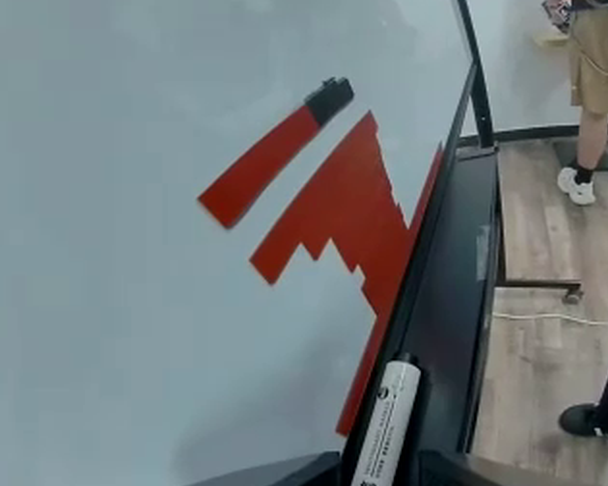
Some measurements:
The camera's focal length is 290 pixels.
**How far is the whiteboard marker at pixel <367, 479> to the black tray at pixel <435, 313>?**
Looks like 89 millimeters.

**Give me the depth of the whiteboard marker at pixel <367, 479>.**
I'd estimate 92 millimeters.

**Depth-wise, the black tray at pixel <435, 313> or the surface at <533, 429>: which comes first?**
The black tray at pixel <435, 313>, by the look of it.

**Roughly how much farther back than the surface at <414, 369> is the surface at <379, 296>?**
It's 24 millimeters deeper.

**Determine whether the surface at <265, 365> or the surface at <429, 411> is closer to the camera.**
That's the surface at <265, 365>.

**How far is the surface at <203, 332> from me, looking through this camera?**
Approximately 70 millimeters.

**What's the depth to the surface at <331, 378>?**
The depth is 104 millimeters.

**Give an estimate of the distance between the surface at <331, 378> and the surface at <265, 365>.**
Around 35 millimeters, point to point.

